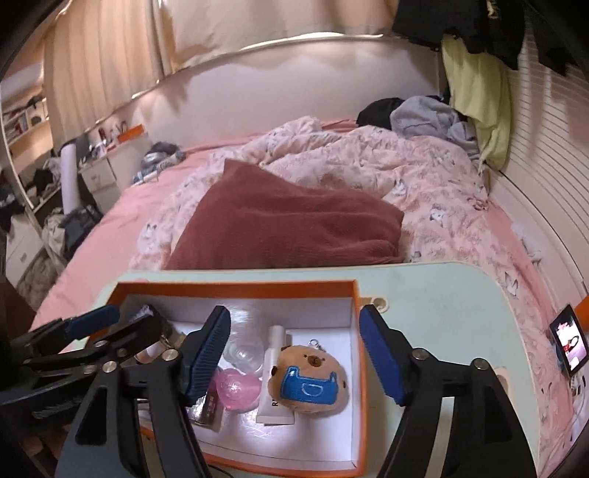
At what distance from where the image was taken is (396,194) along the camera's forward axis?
22.35 inches

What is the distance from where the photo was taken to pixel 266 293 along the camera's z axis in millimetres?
168

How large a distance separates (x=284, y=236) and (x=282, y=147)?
66.7 centimetres

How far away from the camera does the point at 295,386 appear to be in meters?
0.128

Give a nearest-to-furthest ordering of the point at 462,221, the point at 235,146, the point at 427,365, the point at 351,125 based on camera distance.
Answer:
the point at 427,365 → the point at 462,221 → the point at 351,125 → the point at 235,146

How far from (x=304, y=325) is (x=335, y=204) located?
7.37 inches

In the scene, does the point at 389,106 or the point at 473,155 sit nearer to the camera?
the point at 473,155

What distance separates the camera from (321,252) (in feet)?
0.816

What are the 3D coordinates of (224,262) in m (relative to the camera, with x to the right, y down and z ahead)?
(-0.088, 0.016, 0.270)

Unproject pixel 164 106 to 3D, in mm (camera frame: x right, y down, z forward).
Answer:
(-831, -911, 1046)

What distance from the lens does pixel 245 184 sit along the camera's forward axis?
337 mm

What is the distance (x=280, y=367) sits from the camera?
14.1cm

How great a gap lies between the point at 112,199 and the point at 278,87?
121.6 cm

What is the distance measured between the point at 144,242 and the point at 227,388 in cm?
62.0

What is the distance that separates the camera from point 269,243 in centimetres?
25.9

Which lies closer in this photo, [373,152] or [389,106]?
[373,152]

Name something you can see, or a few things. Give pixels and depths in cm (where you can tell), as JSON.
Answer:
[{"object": "crinkled clear plastic wrap", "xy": [243, 349]}, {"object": "box", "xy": [236, 287], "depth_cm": 16.8}, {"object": "pink heart", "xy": [236, 386], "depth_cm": 15.7}, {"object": "plush bear", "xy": [307, 382], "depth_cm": 13.0}, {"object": "white tube", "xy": [267, 402], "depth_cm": 14.1}, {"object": "phone", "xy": [569, 346]}]

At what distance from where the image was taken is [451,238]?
42.8cm
